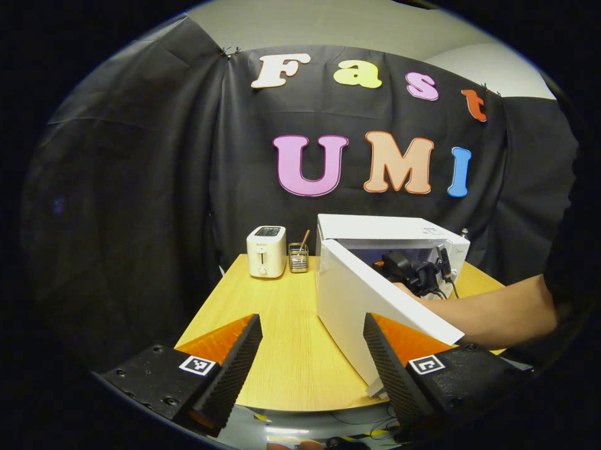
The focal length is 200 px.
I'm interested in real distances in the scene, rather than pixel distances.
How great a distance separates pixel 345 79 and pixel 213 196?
2.861ft

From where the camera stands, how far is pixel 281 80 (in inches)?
27.43

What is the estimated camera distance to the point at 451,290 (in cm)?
43.9

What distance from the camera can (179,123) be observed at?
0.558m

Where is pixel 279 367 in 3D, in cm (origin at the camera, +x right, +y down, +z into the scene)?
(-4.7, 31.0, 29.2)

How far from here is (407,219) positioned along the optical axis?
63.1cm

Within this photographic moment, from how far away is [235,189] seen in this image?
83.0 centimetres

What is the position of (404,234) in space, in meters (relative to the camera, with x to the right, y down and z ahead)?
(0.256, 0.026, 0.449)

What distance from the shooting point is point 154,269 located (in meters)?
0.534

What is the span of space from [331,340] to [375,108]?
1.003 m

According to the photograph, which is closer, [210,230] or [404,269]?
[404,269]

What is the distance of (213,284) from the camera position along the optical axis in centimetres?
86.3

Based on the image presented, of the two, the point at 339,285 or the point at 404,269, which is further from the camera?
the point at 404,269

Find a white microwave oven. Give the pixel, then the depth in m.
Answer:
(389, 231), 0.470 m

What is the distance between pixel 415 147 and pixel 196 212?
1026mm

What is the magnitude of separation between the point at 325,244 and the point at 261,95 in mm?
822

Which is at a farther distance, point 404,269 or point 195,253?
point 195,253

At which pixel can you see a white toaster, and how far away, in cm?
[267,251], 62.0 cm

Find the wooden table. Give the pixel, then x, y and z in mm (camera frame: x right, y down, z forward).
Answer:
(283, 325), at (-45, 273, 424)

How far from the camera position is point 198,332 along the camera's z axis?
14.17 inches
